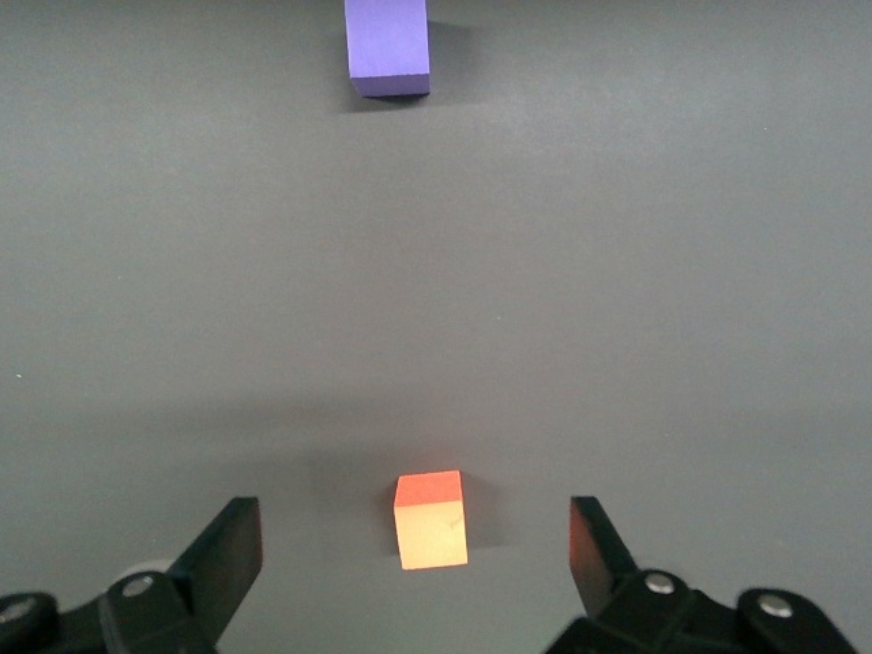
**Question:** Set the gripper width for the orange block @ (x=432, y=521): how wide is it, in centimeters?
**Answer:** approx. 6.3 centimeters

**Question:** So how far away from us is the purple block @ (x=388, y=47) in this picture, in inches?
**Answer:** approx. 15.7 inches

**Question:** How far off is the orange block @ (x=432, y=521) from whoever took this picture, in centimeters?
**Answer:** approx. 46.9 centimeters

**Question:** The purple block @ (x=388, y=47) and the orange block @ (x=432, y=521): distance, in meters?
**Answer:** approx. 0.394 meters

